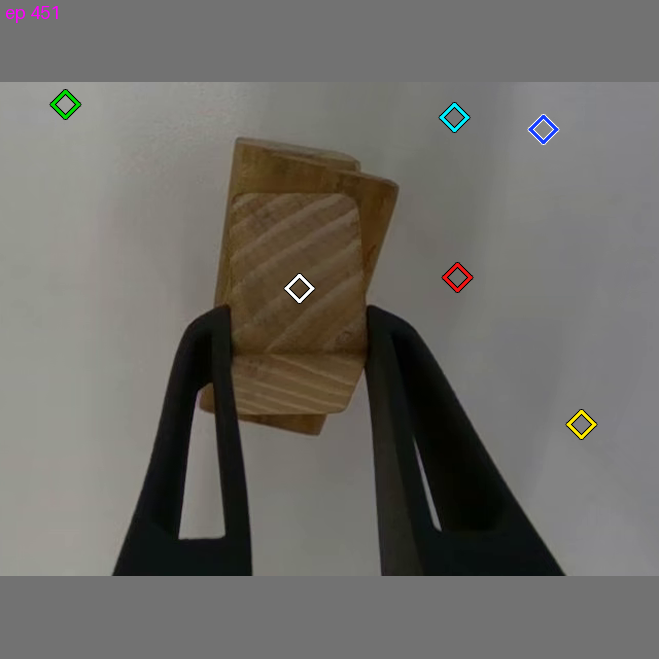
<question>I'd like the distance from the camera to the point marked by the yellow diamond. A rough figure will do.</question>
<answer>Approx. 21 centimetres.</answer>
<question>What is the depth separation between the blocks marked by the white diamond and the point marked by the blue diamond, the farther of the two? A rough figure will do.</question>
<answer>Approx. 6 centimetres.</answer>
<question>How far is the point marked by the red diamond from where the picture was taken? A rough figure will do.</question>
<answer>Approx. 19 centimetres.</answer>
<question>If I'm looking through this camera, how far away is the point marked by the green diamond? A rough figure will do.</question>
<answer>Approx. 17 centimetres.</answer>
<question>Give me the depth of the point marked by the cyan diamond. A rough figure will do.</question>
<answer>Approx. 18 centimetres.</answer>
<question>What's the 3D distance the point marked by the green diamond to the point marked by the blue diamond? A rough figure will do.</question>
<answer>Approx. 12 centimetres.</answer>
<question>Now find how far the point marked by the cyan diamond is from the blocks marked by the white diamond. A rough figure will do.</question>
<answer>Approx. 8 centimetres.</answer>
